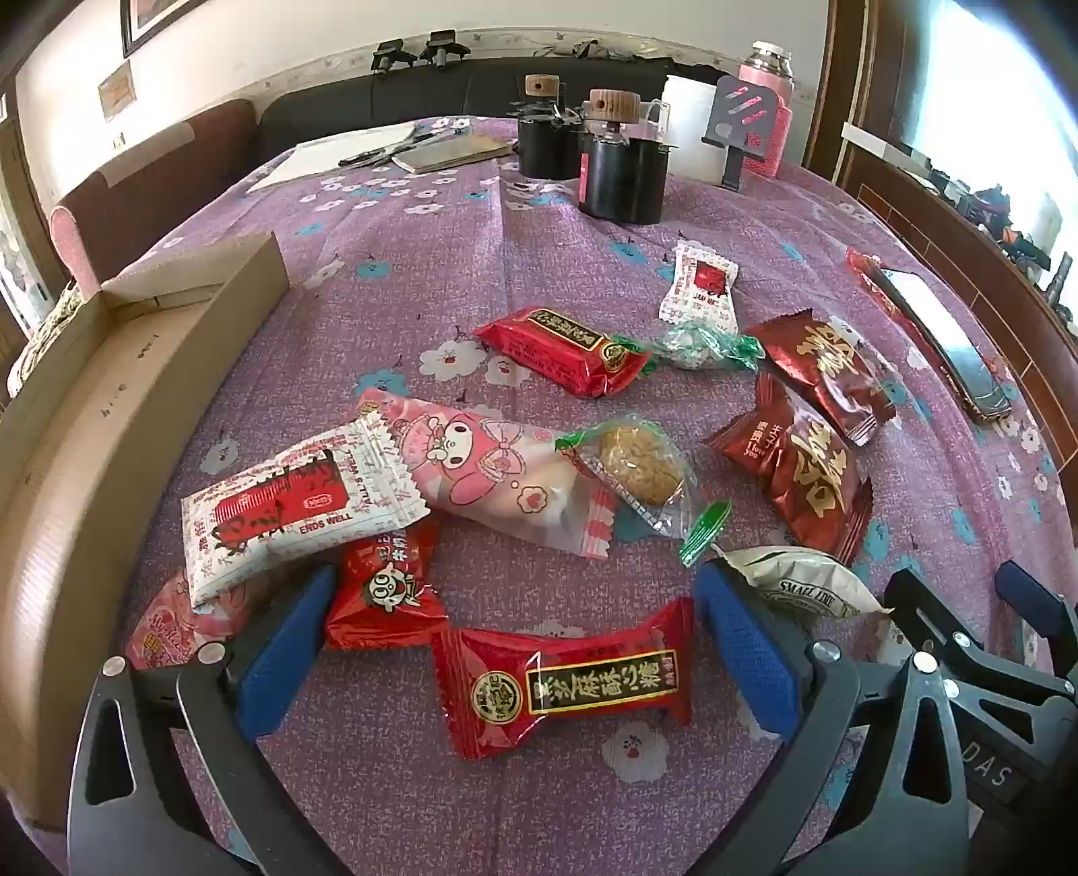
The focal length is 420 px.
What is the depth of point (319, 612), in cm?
9.0
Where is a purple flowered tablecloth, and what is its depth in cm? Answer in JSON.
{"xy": [418, 284], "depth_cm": 19.8}
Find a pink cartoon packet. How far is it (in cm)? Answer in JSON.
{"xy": [486, 472], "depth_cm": 11.4}
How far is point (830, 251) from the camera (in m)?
0.236
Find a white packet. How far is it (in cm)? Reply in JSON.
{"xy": [796, 583], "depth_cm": 9.1}
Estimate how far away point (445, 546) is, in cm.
12.0
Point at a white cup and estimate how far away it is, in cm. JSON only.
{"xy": [694, 129], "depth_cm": 26.9}
